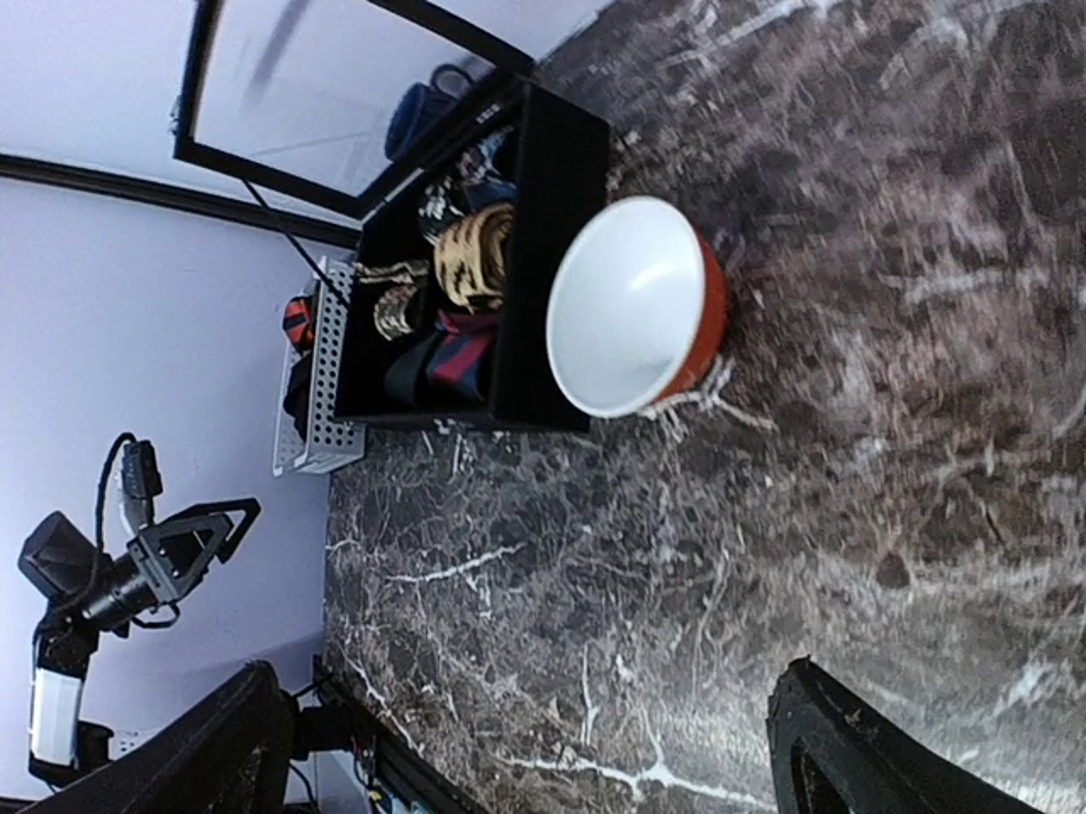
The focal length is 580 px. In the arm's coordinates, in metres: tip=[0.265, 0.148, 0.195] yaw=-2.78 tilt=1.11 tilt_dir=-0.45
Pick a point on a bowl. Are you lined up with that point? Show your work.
Bowl: pixel (638, 295)
Going straight down, the gripper lands at: (898, 598)
Gap right in the picture ≈ -0.125 m
Gap up in the picture ≈ 0.176 m
Picture right, in the arm's axes = (cos(yaw), sin(yaw)) = (cos(-2.78), sin(-2.78)) = (-0.935, -0.354)
Picture up, in the arm's axes = (-sin(yaw), cos(yaw)) = (0.354, -0.935)
Move = gap right × picture right + gap up × picture up = -0.125 × (-0.935, -0.354) + 0.176 × (0.354, -0.935) = (0.179, -0.120) m
New position = tip + move = (0.265, 0.148) + (0.179, -0.120) = (0.444, 0.028) m
Length of the move = √(0.179² + (-0.120)²) = 0.216 m
Lined up (within 0.02 m)? 0.216 ≥ 0.02, so no
